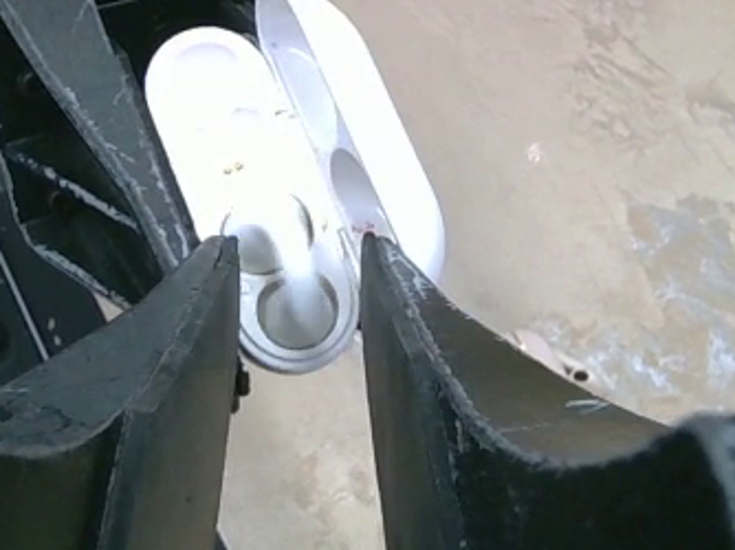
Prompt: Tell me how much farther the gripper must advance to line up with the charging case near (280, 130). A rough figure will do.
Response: Approx. 2 centimetres.

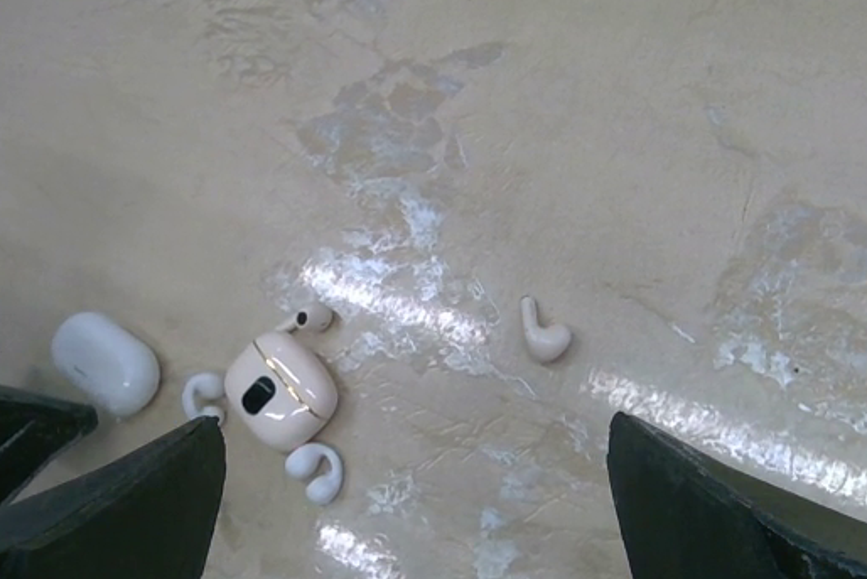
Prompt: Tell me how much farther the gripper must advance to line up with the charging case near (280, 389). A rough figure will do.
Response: Approx. 9 centimetres.

